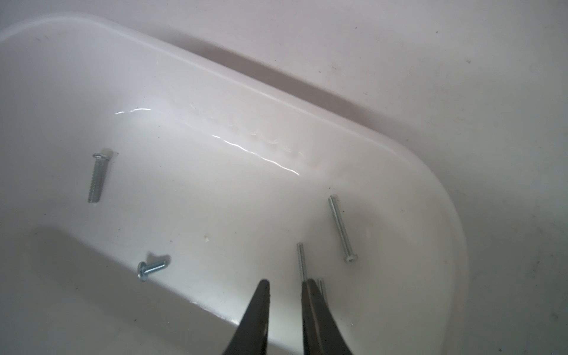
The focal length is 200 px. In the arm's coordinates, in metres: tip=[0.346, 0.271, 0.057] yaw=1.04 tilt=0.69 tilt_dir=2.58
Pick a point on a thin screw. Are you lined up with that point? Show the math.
Thin screw: at (352, 256)
Where the gripper would land if lowered straight down: (283, 269)
Offset right in the image ≈ 0.048 m
Offset up in the image ≈ 0.009 m
Image right, in the arm's axes = (cos(yaw), sin(yaw)) = (cos(1.04), sin(1.04)) = (0.506, 0.862)
Image up, in the arm's axes = (-sin(yaw), cos(yaw)) = (-0.862, 0.506)
Move = offset right × image right + offset up × image up = 0.048 × (0.506, 0.862) + 0.009 × (-0.862, 0.506) = (0.017, 0.046) m
New position = tip + move = (0.346, 0.271) + (0.017, 0.046) = (0.363, 0.317) m
Distance to move = √(0.017² + 0.046²) = 0.049 m
Lined up (within 0.02 m)? 0.049 ≥ 0.02, so no
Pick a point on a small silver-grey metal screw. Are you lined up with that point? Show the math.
Small silver-grey metal screw: at (144, 269)
Where the gripper would land if lowered straight down: (283, 269)
Offset right in the image ≈ -0.096 m
Offset up in the image ≈ -0.001 m
Image right, in the arm's axes = (cos(yaw), sin(yaw)) = (cos(1.04), sin(1.04)) = (0.506, 0.862)
Image up, in the arm's axes = (-sin(yaw), cos(yaw)) = (-0.862, 0.506)
Move = offset right × image right + offset up × image up = -0.096 × (0.506, 0.862) + (-0.001) × (-0.862, 0.506) = (-0.048, -0.083) m
New position = tip + move = (0.346, 0.271) + (-0.048, -0.083) = (0.298, 0.188) m
Distance to move = √((-0.048)² + (-0.083)²) = 0.096 m
Lined up (within 0.02 m)? 0.096 ≥ 0.02, so no
